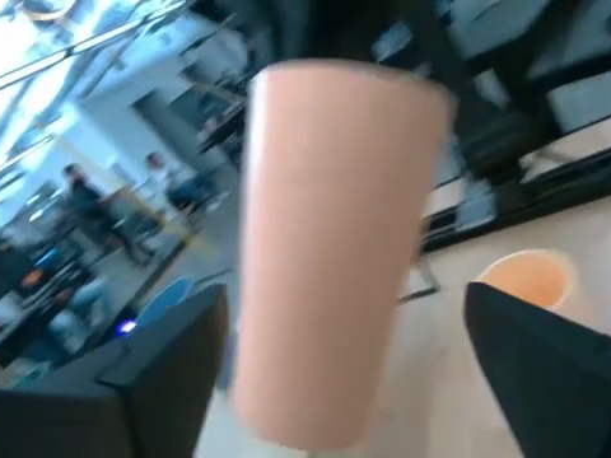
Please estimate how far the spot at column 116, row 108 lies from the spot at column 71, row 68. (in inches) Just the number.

22.4

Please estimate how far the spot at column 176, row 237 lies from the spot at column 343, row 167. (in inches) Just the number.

176.0

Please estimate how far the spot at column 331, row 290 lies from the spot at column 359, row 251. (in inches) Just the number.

0.6

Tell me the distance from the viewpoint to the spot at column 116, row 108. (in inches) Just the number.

180.7

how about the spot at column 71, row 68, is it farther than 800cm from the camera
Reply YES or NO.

NO

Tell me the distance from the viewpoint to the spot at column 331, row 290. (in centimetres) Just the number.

13.8

